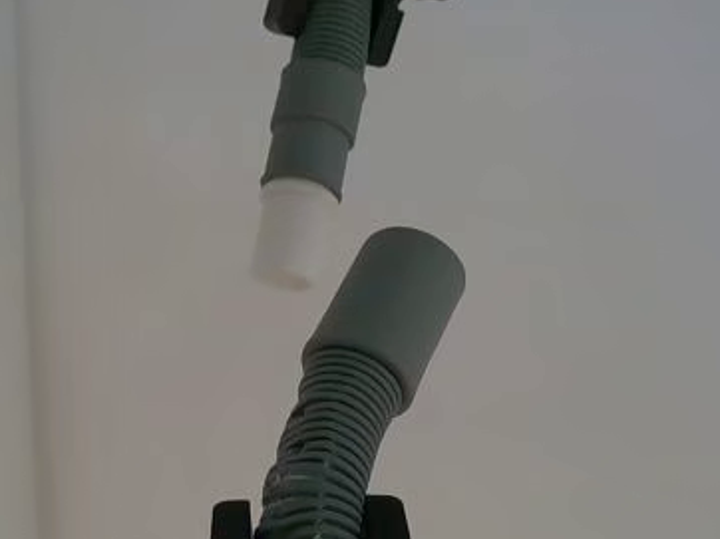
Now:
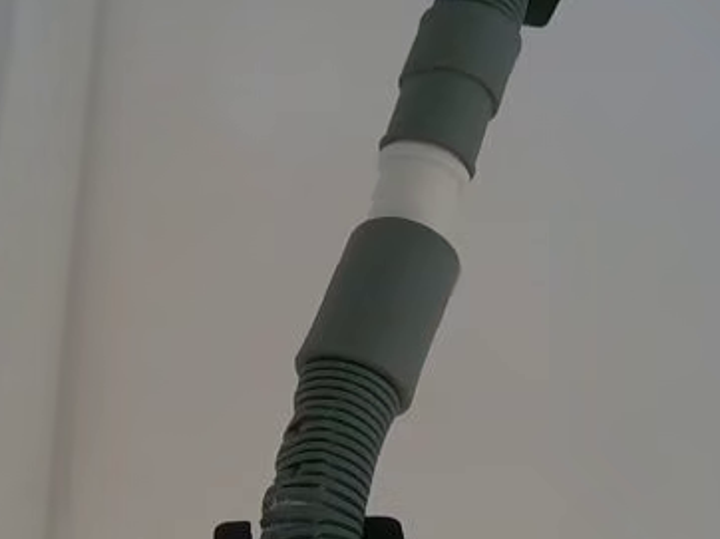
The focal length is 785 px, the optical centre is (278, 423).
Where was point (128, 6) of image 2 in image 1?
[46, 88]
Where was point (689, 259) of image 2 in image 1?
[590, 242]
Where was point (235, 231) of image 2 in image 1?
[173, 277]
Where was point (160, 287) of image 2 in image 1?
[111, 337]
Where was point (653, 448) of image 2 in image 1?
[584, 417]
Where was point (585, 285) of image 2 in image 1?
[500, 279]
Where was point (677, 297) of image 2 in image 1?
[584, 277]
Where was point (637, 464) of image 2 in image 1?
[572, 434]
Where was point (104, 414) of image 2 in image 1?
[77, 461]
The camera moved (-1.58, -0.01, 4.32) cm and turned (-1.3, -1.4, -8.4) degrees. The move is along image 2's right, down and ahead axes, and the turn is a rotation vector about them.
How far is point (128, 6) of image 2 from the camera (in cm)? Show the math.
In image 1: (46, 88)
Lens distortion: small
Corrected for the turn = (46, 88) rotated by (1.3, 1.4, 8.4) degrees = (117, 40)
Parallax in y = 40 − 6 = 34 px
Pixels from centre = 40 − 423 = -383 px
Depth = (focal length × move down − pixels from centre × move ahead) / parallax = (785 × (-0.01) − (-383) × 4.32) / 34 = (-7.85 − (-1654.56)) / 34 = 1646.71 / 34 = 48.4 cm
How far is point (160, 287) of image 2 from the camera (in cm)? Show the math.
In image 1: (111, 337)
Lens distortion: small
Corrected for the turn = (111, 337) rotated by (1.3, 1.4, 8.4) degrees = (146, 297)
Parallax in x = 146 − 160 = -14 px
Pixels from centre = 146 − 278 = -132 px
Depth = (focal length × move right − pixels from centre × move ahead) / parallax = (785 × (-1.58) − (-132) × 4.32) / (-14) = (-1240.3 − (-570.24)) / (-14) = -670.06 / (-14) = 47.9 cm
